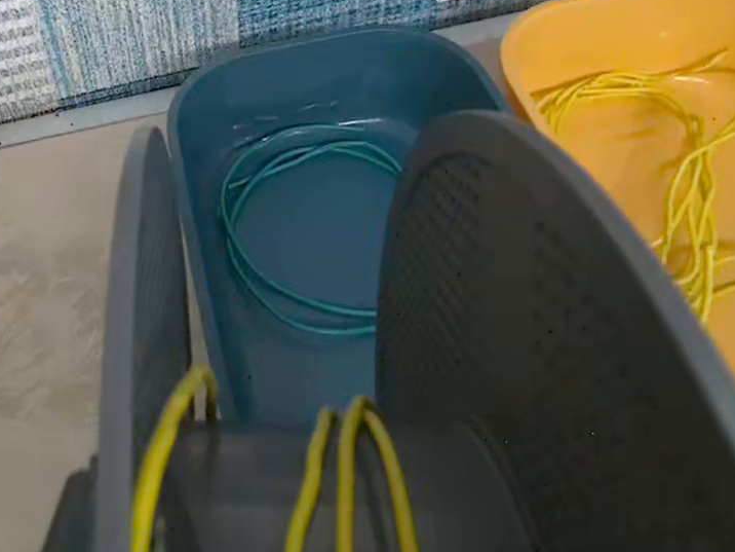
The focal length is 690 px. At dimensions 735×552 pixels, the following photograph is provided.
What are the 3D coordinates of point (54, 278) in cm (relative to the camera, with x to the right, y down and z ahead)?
(-17.0, 0.5, 36.3)

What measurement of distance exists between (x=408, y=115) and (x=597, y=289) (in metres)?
0.333

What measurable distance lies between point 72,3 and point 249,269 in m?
0.190

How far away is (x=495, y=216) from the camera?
4.76 inches

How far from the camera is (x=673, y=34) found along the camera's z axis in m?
0.450

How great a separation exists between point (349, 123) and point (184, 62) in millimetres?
126

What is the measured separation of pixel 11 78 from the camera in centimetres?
40.6

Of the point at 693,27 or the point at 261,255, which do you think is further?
the point at 693,27

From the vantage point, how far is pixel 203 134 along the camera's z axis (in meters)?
0.375

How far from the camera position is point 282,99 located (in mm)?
399

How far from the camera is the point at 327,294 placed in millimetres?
381

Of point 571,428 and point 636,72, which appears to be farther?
point 636,72

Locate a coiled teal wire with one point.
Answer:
[301,250]

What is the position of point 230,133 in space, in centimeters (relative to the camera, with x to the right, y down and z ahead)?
(-7.7, -7.6, 39.4)

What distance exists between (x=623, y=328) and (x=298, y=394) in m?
0.268

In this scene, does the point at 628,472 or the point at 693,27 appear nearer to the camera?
the point at 628,472

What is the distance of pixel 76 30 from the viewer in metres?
0.399

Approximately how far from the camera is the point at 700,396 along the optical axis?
86 millimetres
